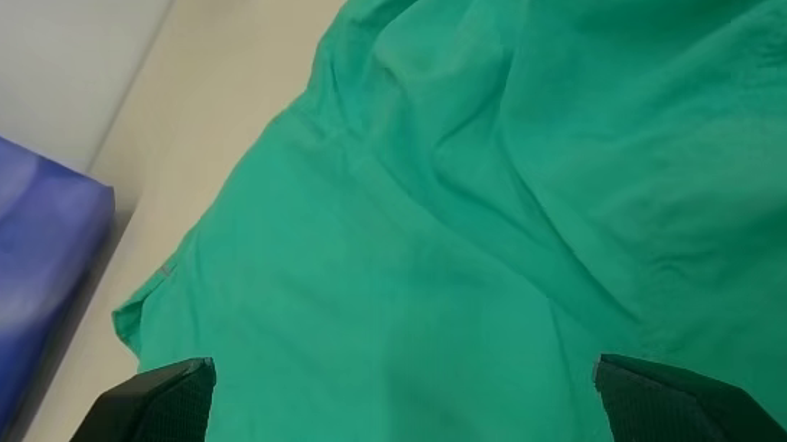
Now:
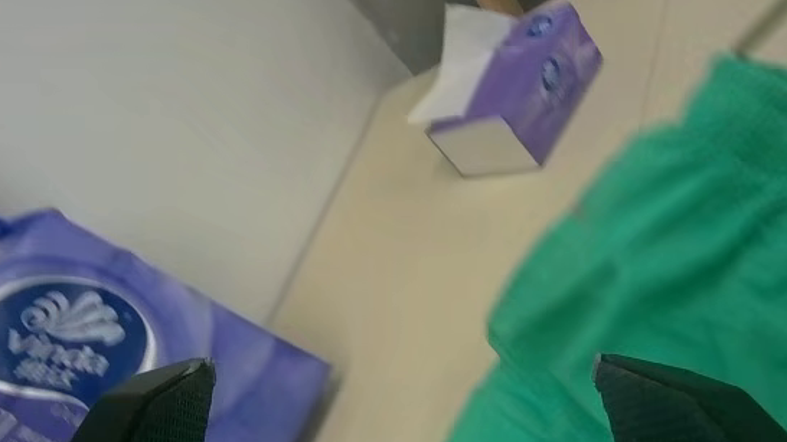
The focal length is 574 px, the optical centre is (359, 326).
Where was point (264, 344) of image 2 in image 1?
[25, 164]
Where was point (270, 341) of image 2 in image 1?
[32, 160]
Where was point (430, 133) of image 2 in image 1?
out of view
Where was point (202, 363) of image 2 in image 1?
on the gripper
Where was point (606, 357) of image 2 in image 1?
on the gripper
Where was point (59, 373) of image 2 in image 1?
out of view
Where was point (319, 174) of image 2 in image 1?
[136, 3]
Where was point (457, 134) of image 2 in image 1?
out of view
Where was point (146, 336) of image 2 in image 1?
out of view
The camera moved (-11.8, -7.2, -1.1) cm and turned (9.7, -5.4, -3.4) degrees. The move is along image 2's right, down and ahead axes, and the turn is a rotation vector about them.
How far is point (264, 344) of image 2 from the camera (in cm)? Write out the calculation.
In image 1: (25, 164)
Lens distortion: small
Without the rotation = (25, 164) rotated by (-9.7, 5.4, 3.4) degrees = (110, 254)
Disparity in x = 110 − 264 = -154 px
Pixels from centre = 110 − 359 = -249 px
Depth = (focal length × move right − pixels from centre × move ahead) / disparity = (574 × (-11.8) − (-249) × (-1.1)) / (-154) = (-6773.2 − 273.9) / (-154) = -7047.1 / (-154) = 45.8 cm
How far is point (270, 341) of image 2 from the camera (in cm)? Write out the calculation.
In image 1: (32, 160)
Lens distortion: small
Without the rotation = (32, 160) rotated by (-9.7, 5.4, 3.4) degrees = (117, 251)
Disparity in x = 117 − 270 = -153 px
Pixels from centre = 117 − 359 = -242 px
Depth = (focal length × move right − pixels from centre × move ahead) / disparity = (574 × (-11.8) − (-242) × (-1.1)) / (-153) = (-6773.2 − 266.2) / (-153) = -7039.4 / (-153) = 46.0 cm
